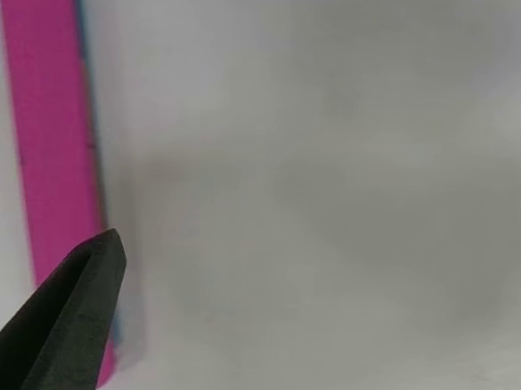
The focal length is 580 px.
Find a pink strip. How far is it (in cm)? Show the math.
Position in the image: (38, 1)
Endpoints: (14, 119), (88, 109)
Span in pixels = √((88 - 14)² + (119 - 109)²) = 75 px
Actual span ≈ 2.0 cm
Depth = focal length · actual span / span in pixels = 580 · 2.0 / 75 = 15.5 cm
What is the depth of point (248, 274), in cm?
17.7
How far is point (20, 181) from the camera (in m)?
0.176
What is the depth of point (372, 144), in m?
0.173
